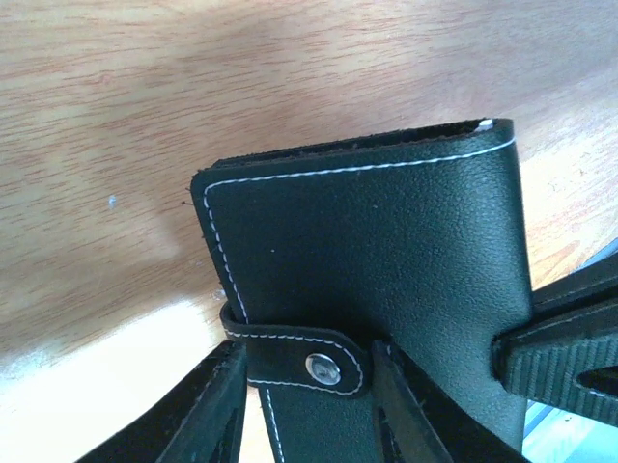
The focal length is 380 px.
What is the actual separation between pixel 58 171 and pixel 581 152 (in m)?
0.288

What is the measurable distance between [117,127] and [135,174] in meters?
0.014

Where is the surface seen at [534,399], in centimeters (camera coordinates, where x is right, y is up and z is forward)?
(5.5, -4.1, 9.0)

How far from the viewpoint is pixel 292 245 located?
0.085m

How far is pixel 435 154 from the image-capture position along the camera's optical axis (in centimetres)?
7.0

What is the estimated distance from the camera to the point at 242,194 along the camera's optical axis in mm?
85

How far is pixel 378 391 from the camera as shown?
81 millimetres

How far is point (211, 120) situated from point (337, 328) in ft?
0.245

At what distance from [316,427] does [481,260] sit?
6.6cm

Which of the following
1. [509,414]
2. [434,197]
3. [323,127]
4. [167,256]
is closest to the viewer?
[434,197]

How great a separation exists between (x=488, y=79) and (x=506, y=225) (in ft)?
0.452

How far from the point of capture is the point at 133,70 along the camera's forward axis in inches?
4.13

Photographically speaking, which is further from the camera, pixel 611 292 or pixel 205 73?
pixel 205 73

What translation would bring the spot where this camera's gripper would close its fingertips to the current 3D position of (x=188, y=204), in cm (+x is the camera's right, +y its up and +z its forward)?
(-3.8, 4.2, 2.4)

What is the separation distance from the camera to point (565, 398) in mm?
88

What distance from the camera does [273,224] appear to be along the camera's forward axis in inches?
3.38

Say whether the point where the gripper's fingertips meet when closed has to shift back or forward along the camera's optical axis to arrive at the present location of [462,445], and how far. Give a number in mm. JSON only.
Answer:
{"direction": "back", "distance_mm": 43}

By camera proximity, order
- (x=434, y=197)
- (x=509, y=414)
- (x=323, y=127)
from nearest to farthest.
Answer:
(x=434, y=197) < (x=509, y=414) < (x=323, y=127)

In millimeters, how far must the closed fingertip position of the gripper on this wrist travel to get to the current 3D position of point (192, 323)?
50

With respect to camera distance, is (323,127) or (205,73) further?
(323,127)

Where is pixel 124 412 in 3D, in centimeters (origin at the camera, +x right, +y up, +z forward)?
(-5.9, -5.9, 12.1)

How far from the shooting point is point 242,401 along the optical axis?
0.087 meters

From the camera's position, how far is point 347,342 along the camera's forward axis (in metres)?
0.082

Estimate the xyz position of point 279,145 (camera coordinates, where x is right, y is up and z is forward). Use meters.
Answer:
(-0.009, 0.029, 0.132)

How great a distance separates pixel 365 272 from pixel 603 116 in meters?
0.265

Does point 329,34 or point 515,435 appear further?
point 329,34

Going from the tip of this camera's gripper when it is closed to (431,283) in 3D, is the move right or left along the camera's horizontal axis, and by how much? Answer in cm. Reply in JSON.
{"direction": "right", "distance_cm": 2.6}
